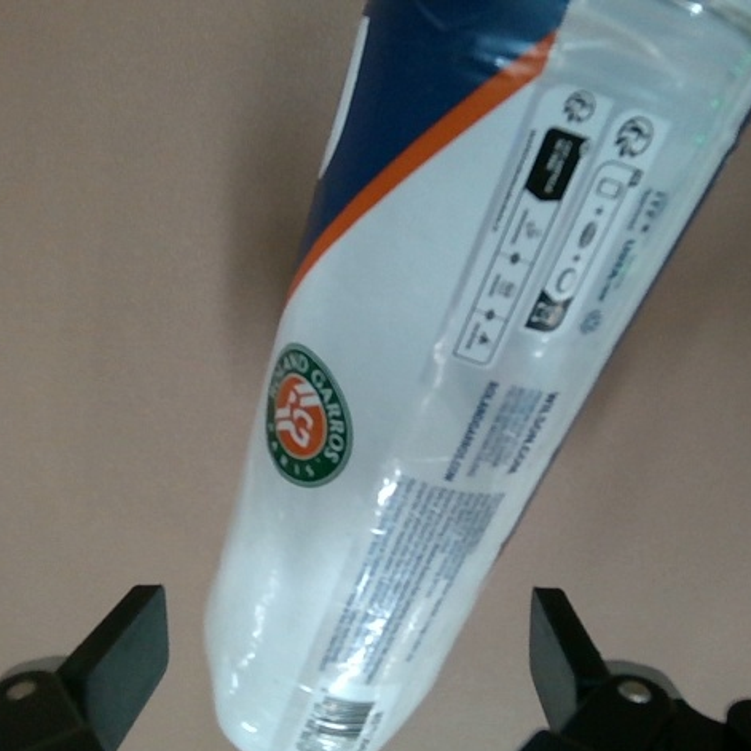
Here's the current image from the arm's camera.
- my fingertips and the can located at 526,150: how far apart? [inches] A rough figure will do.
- Approximately 5 inches
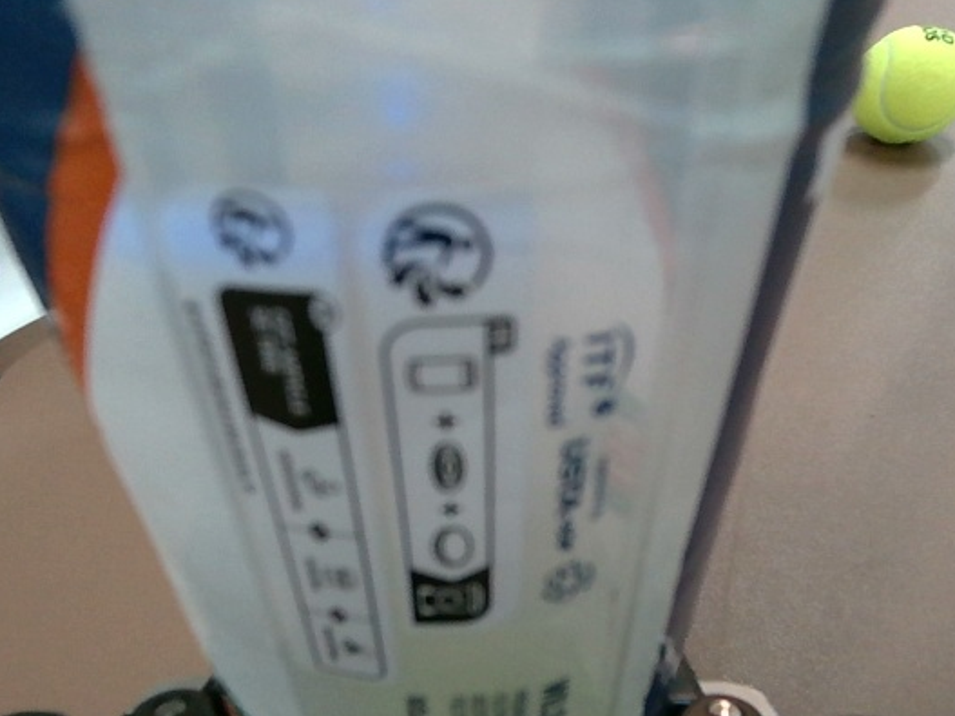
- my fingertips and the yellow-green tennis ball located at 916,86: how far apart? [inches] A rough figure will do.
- Approximately 16 inches
